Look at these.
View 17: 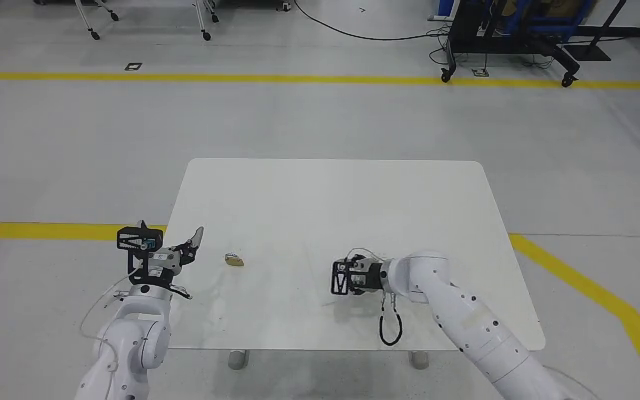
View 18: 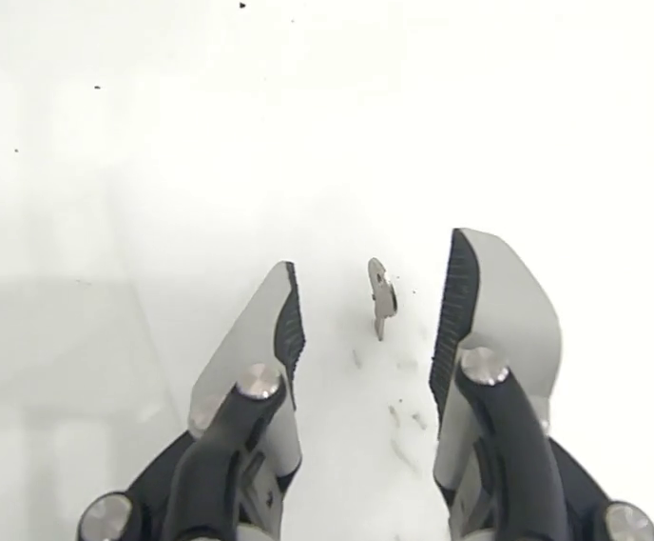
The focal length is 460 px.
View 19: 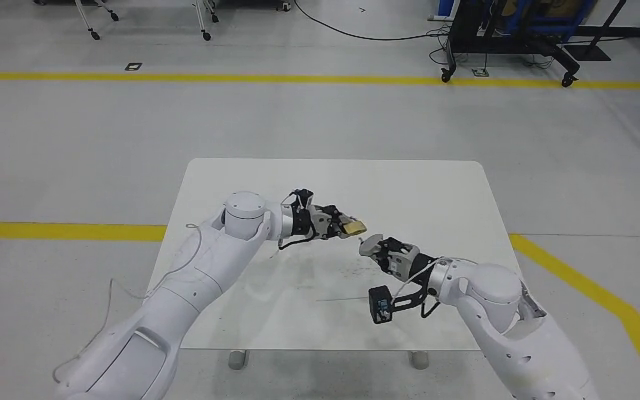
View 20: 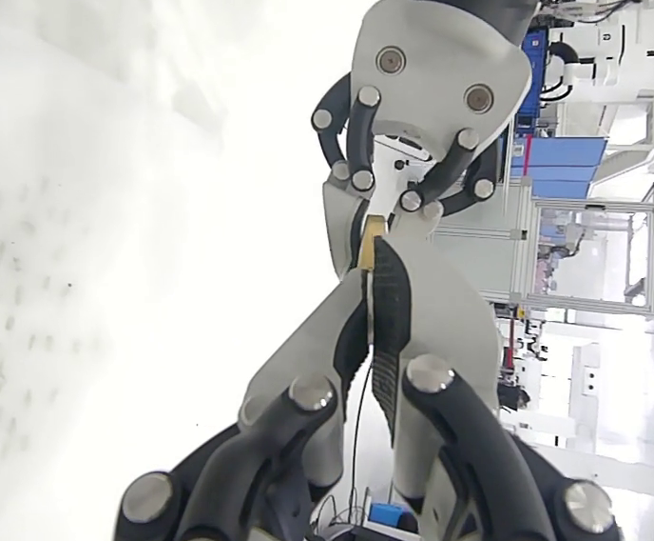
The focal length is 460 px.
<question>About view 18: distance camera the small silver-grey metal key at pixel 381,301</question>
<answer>The estimated depth of the small silver-grey metal key at pixel 381,301 from the camera is 16.3 cm.</answer>
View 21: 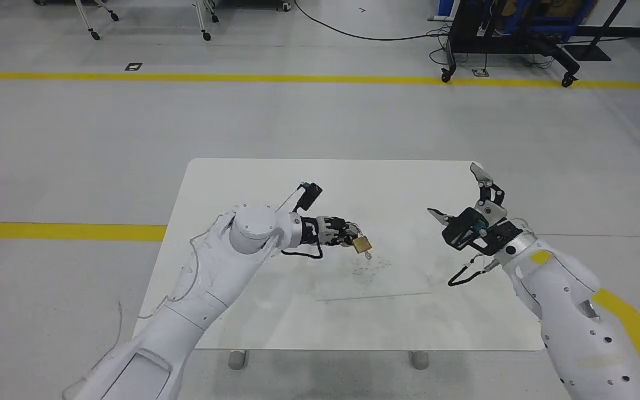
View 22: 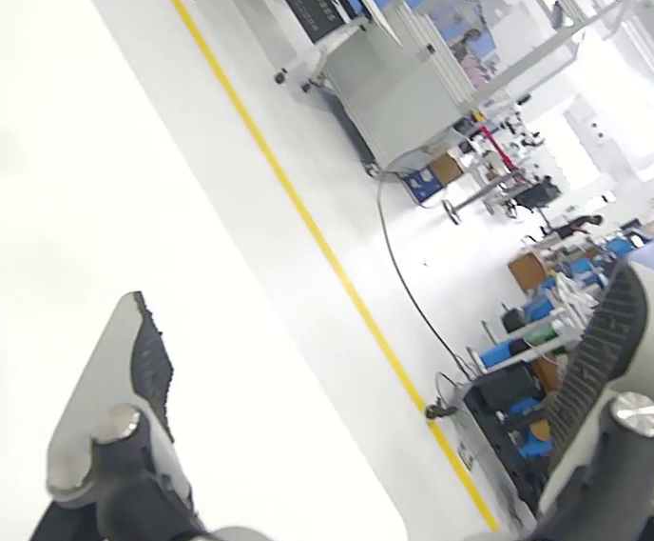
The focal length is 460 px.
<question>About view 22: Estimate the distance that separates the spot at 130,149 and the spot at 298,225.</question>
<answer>The distance from the spot at 130,149 to the spot at 298,225 is 176.0 cm.</answer>
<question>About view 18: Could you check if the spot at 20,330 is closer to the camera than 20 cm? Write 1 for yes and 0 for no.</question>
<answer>1</answer>
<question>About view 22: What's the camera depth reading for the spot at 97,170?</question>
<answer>From where the picture was taken, the spot at 97,170 is about 45.6 cm away.</answer>
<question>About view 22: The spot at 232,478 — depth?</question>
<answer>Looking through the camera, the spot at 232,478 is about 40.5 cm away.</answer>
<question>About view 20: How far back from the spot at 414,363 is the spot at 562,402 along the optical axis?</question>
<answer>The range offset of the spot at 562,402 beyond the spot at 414,363 is 570.4 cm.</answer>
